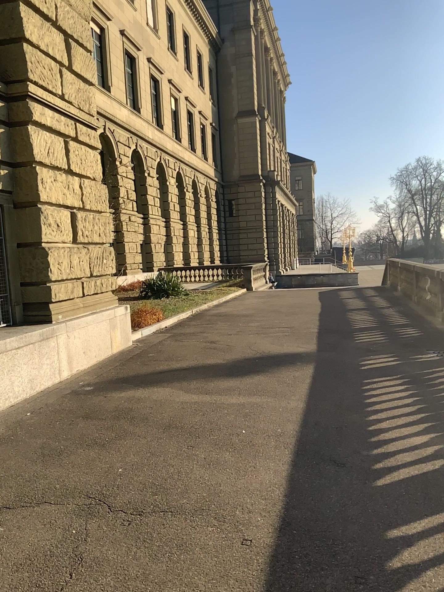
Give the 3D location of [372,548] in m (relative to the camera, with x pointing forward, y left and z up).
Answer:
(2.65, -0.82, -1.40)

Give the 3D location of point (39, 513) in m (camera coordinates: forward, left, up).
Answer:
(3.02, 1.12, -1.38)

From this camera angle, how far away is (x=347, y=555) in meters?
2.58

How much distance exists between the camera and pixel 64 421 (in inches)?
187

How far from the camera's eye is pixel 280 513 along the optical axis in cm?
301

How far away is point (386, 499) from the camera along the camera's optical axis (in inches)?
125

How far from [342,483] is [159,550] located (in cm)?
139

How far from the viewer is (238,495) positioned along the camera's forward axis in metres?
3.24

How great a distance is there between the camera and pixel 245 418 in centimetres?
466

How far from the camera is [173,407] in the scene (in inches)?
196

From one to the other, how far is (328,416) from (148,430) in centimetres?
172

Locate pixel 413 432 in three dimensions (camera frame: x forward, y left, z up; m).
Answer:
(4.25, -1.67, -1.24)

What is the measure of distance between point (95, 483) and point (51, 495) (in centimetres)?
29

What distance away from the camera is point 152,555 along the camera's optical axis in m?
2.58

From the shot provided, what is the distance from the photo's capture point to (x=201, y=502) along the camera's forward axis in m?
3.16
